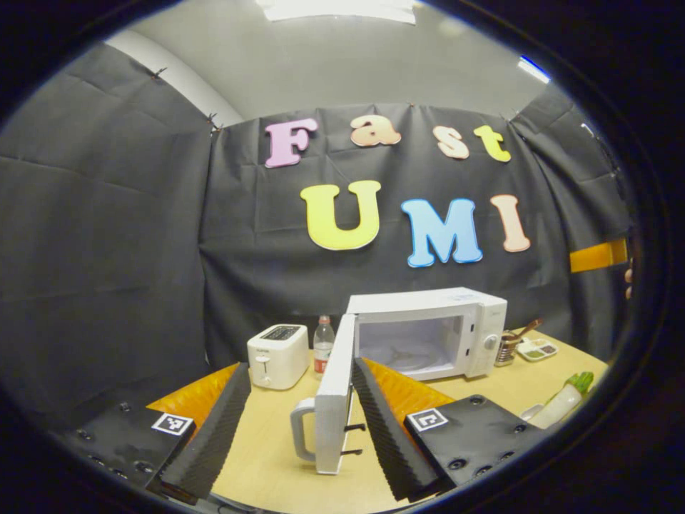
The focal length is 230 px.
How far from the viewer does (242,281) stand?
35.58 inches

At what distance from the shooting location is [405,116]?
987 millimetres

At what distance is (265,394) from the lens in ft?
1.64

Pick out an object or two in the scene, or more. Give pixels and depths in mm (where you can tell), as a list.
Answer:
- divided dish (538, 349)
- water bottle (324, 346)
- glass turntable (406, 353)
- white microwave (456, 328): 558 mm
- white toaster (277, 355): 529 mm

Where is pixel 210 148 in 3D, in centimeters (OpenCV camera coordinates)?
(-73.9, -74.5, 103.2)

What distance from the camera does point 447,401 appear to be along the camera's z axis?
3.24 inches

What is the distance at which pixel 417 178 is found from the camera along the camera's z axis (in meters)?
0.95

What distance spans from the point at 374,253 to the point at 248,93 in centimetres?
251.3

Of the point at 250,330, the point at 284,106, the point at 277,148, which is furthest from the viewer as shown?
the point at 284,106

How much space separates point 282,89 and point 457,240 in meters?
2.43

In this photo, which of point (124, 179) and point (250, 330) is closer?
point (124, 179)

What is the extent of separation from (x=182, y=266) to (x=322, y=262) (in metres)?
0.60

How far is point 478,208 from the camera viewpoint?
92.0cm

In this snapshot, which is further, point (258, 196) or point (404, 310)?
point (258, 196)

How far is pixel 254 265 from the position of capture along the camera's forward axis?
0.91 m

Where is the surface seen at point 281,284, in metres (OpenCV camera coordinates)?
(-0.247, 0.128, 0.900)

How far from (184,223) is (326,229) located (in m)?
0.64

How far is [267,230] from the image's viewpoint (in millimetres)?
934
